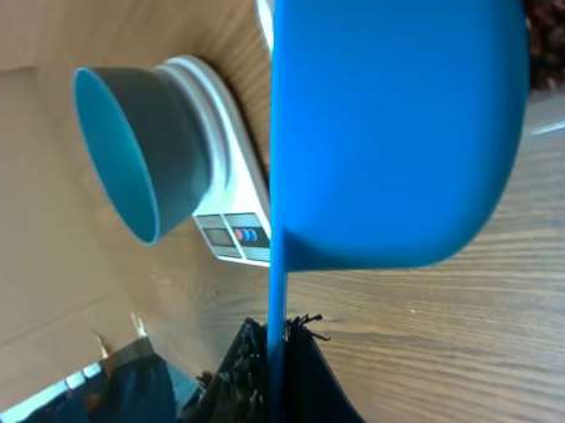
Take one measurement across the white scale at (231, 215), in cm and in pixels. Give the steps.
Real size ≈ 21.3 cm
Edges: (190, 57), (246, 263)
Size in pixels = √((246 - 190)² + (263 - 57)²) = 213 px
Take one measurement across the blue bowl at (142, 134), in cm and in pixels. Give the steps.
Real size ≈ 13.7 cm
Edges: (115, 68), (178, 224)
Size in pixels = √((178 - 115)² + (224 - 68)²) = 168 px
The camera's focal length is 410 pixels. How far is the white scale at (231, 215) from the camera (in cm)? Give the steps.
Distance = focal length × real size / size in pixels = 410 × 21.3 / 213 = 41.0 cm
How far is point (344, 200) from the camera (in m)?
0.08
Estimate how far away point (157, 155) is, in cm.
30.8
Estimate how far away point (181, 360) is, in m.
0.89
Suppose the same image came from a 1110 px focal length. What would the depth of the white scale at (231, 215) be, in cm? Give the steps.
Distance = focal length × real size / size in pixels = 1110 × 21.3 / 213 = 111.0 cm
